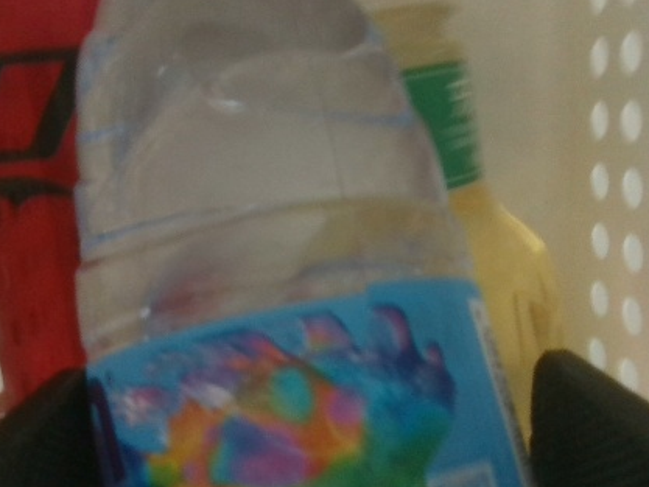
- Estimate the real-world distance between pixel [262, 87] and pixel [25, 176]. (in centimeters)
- 8.6 centimeters
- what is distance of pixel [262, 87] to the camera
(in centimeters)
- 13.0 centimeters
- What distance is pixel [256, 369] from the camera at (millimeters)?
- 100 millimeters
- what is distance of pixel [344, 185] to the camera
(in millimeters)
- 120 millimeters
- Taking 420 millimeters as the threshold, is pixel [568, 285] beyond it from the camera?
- Nope
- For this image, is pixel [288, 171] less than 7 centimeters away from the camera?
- Nope
